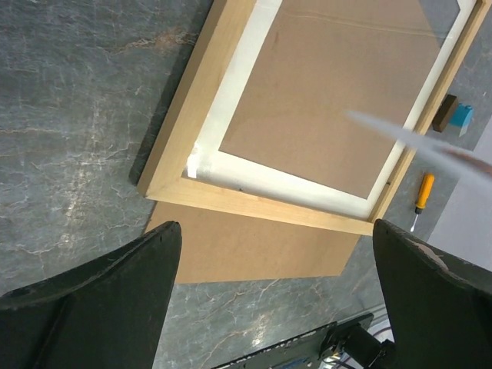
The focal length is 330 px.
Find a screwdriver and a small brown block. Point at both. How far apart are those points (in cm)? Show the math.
Screwdriver: pixel (429, 178), depth ≈ 65.1 cm
Small brown block: pixel (450, 104), depth ≈ 57.2 cm
Offset in the image plane ≈ 12.7 cm
Depth offset = 65.1 - 57.2 = 7.9 cm
Straight-line distance = √(offset in the image plane² + depth offset²) = √(12.7² + 7.9²) = 15.0 cm
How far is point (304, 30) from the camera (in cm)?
28.9
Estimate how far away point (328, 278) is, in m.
0.54
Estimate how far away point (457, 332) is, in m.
0.08
